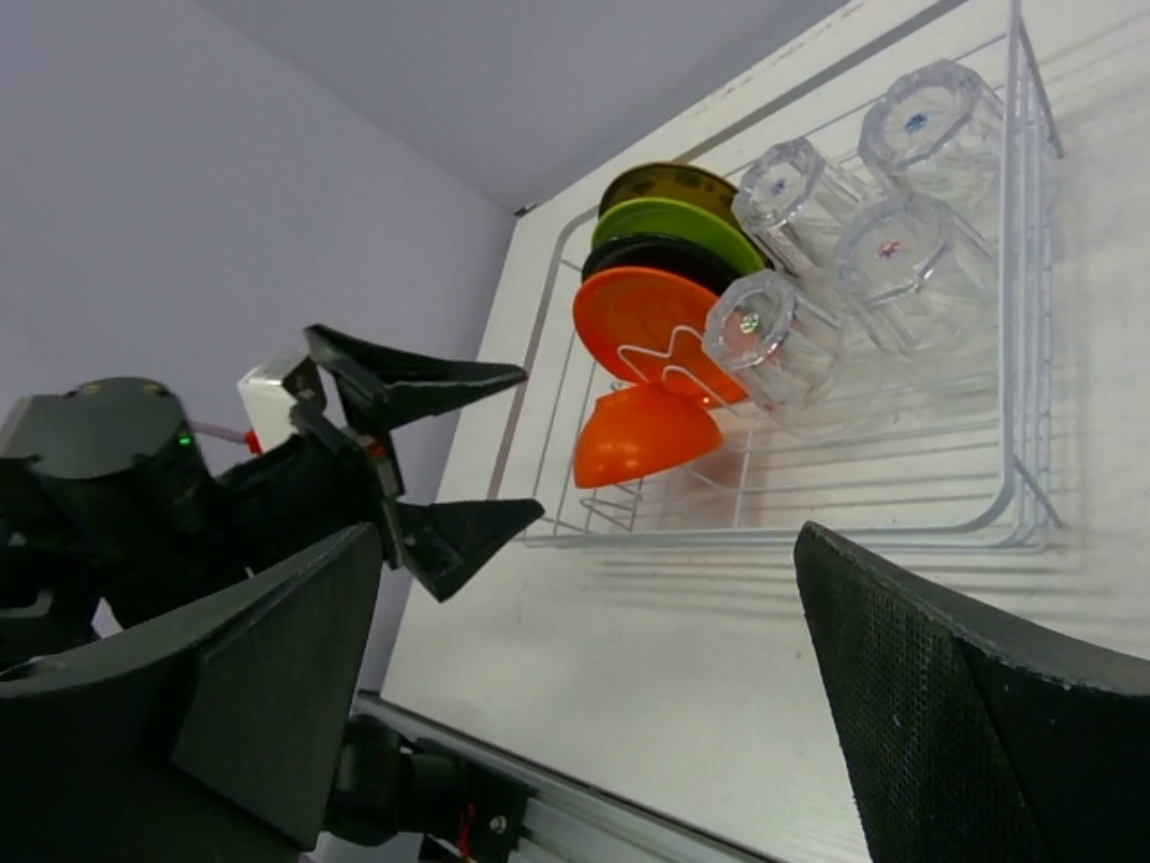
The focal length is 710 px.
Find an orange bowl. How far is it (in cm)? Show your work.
Pixel: (644, 430)
Edges: (576, 449), (705, 411)
Size in the image = √((705 − 576)² + (449 − 411)²) = 134 px
Physical size ≈ 9.3 cm
Distance = focal length × physical size ÷ size in the image = 710 × 9.3 ÷ 134 = 49.3 cm
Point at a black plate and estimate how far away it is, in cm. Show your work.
Pixel: (665, 252)
Edges: (591, 253), (734, 269)
Size in the image = √((734 − 591)² + (269 − 253)²) = 144 px
Physical size ≈ 10.9 cm
Distance = focal length × physical size ÷ size in the image = 710 × 10.9 ÷ 144 = 53.7 cm
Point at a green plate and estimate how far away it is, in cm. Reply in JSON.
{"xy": [644, 214], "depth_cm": 50.5}
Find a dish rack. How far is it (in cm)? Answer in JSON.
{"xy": [953, 477], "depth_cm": 40.0}
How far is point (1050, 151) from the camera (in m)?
0.427
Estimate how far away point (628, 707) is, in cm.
52.9
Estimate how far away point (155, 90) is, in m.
0.817
